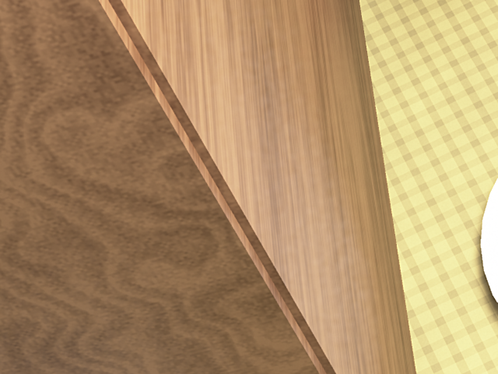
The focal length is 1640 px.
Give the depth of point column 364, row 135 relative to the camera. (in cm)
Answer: about 88.6 cm
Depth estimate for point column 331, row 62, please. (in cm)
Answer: about 84.2 cm
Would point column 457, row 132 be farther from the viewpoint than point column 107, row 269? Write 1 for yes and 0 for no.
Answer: 1
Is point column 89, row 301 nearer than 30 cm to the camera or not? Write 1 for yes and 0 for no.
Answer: 0
